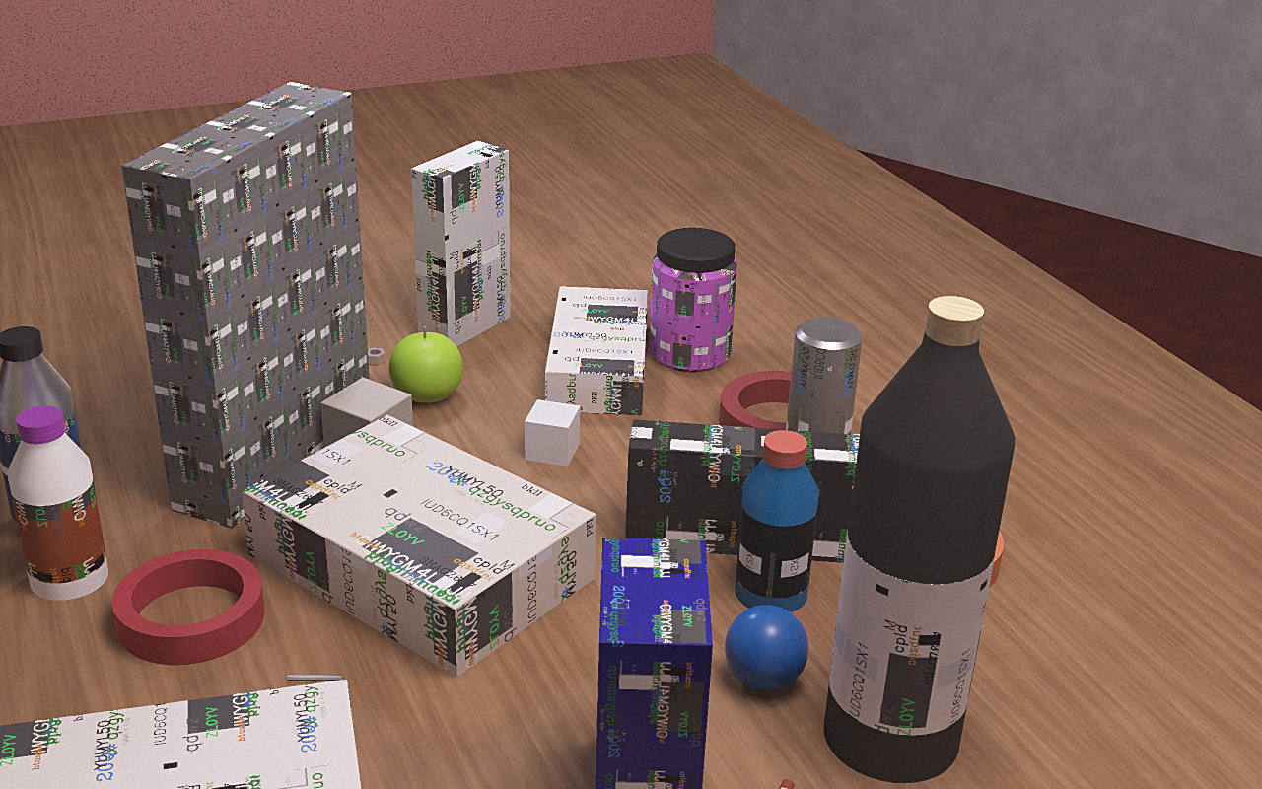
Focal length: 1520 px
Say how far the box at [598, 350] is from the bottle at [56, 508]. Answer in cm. 49.3
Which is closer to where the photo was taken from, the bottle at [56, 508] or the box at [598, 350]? bottle
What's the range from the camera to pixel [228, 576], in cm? 109.7
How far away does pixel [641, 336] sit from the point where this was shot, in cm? 138.2
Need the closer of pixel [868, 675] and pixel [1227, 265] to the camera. pixel [868, 675]
